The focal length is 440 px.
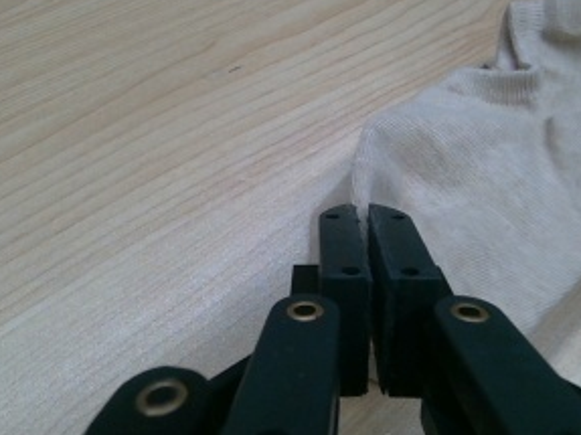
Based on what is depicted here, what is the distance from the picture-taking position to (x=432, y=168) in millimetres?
146

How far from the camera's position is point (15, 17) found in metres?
0.223

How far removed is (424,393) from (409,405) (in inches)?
2.35

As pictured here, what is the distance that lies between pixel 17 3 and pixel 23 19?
0.015 metres

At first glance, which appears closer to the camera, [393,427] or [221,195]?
[393,427]

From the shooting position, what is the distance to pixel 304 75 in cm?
20.3

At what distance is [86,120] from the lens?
0.188 metres

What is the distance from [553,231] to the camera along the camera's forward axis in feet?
0.449

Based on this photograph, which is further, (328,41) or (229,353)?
(328,41)

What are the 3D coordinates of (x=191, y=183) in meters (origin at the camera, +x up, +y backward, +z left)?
(0.013, -0.171, 0.038)

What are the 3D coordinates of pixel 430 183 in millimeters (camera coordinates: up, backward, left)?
(12, -146, -47)

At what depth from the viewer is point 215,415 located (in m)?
0.062

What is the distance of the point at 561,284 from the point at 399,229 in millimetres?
67

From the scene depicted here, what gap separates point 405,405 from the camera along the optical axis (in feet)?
0.423

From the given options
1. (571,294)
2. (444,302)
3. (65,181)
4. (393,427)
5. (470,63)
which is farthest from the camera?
(470,63)

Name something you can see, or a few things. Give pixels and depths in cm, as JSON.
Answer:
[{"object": "sock", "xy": [535, 164], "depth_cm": 15.3}]

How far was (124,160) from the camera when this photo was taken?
17.7 cm

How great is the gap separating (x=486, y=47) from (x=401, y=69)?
0.163 feet
